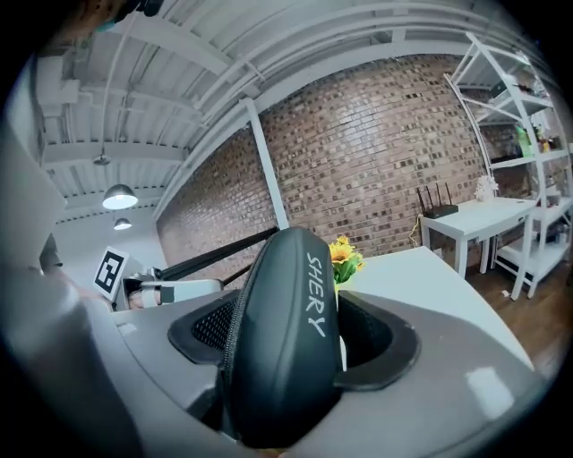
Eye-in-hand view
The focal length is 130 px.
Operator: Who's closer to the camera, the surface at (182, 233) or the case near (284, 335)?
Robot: The case near (284, 335).
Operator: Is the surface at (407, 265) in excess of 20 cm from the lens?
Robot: Yes.
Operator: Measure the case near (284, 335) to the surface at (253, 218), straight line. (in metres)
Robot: 1.633 m.
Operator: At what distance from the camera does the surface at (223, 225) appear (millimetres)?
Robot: 1923 mm.
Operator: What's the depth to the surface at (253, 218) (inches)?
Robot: 64.2 in.
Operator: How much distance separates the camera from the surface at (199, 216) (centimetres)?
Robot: 220.6 cm.
